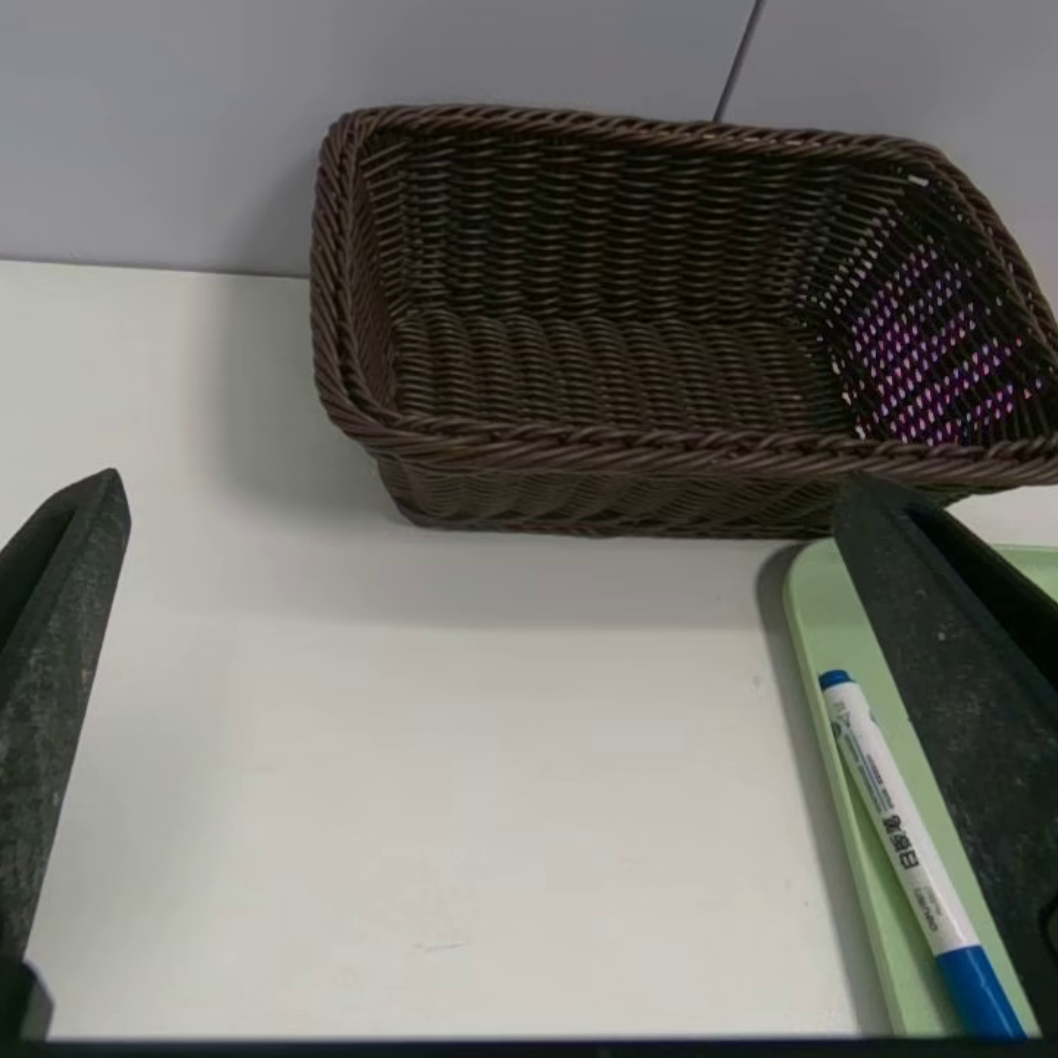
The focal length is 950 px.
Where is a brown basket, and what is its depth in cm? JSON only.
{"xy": [661, 318], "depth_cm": 50.0}
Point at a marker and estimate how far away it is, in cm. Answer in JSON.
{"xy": [982, 1004], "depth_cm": 30.7}
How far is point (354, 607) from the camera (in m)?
0.40
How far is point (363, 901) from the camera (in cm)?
32.8
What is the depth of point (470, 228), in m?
0.46
